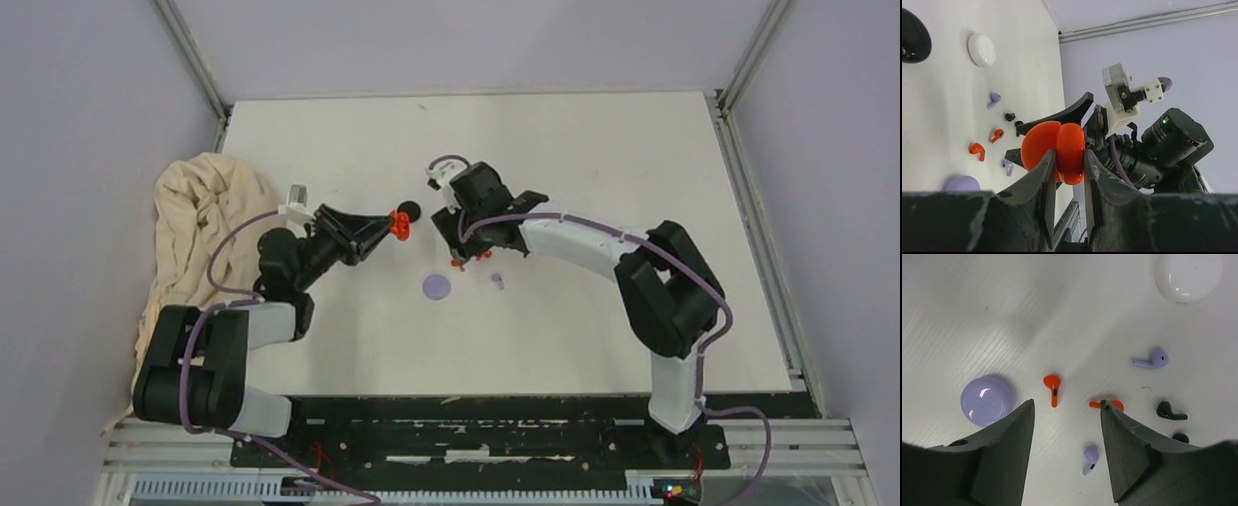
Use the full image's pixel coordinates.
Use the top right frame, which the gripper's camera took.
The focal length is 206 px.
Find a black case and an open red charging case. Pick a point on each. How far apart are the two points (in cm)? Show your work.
Black case: at (913, 37), depth: about 19.0 cm
Open red charging case: at (1059, 149), depth: about 14.0 cm
Gap in the image plane: about 17.2 cm
Depth gap = 19.0 - 14.0 = 5.0 cm
Distance = sqrt(gap in the image plane^2 + depth gap^2) = sqrt(17.2^2 + 5.0^2) = 17.9 cm
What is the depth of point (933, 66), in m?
0.229
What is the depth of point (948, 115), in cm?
24.5
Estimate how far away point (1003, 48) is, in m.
0.392
